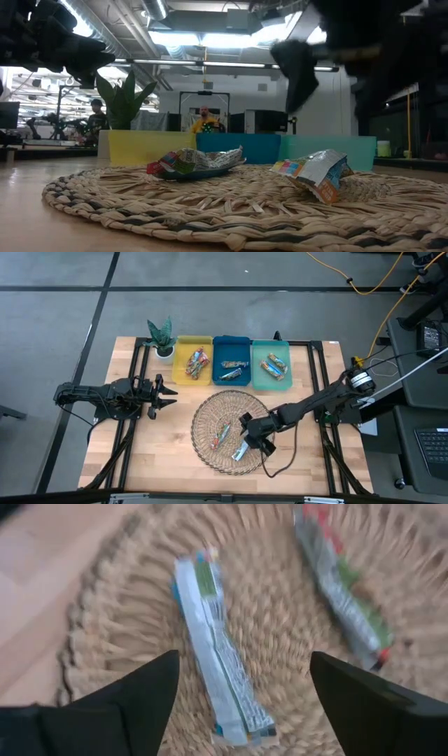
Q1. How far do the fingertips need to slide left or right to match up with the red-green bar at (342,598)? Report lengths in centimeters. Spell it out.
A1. right by eight centimetres

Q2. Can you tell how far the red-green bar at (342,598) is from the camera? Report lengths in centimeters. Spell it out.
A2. sixteen centimetres

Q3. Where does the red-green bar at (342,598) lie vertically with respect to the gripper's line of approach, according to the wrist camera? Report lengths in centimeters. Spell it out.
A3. up by two centimetres

